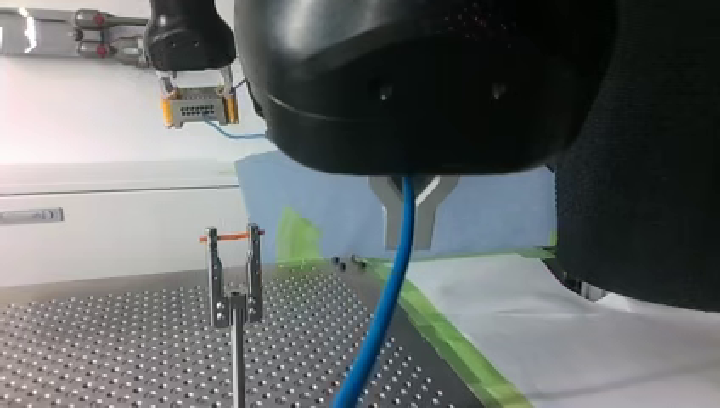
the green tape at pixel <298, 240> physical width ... 6.4 cm
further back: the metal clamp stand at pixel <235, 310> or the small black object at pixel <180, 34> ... the small black object
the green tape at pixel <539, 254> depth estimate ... 86.9 cm
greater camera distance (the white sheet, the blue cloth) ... the blue cloth
